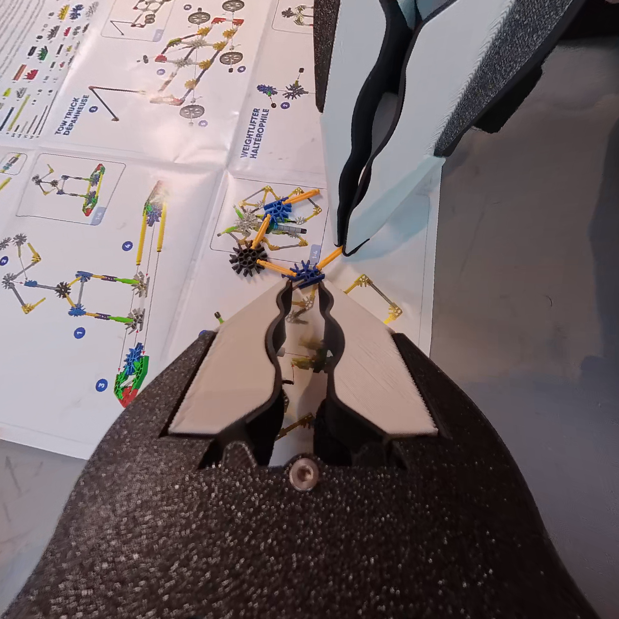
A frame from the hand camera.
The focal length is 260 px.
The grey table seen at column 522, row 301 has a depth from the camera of 0.146 m.
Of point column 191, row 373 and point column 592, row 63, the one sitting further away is point column 592, row 63.
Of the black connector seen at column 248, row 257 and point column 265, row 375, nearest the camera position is point column 265, row 375.
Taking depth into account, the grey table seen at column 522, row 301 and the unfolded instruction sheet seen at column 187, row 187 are 0.220 m apart.
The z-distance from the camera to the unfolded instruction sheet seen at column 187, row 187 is 0.178 m.
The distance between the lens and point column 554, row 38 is 0.073 m.
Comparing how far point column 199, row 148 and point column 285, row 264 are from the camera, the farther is point column 199, row 148.
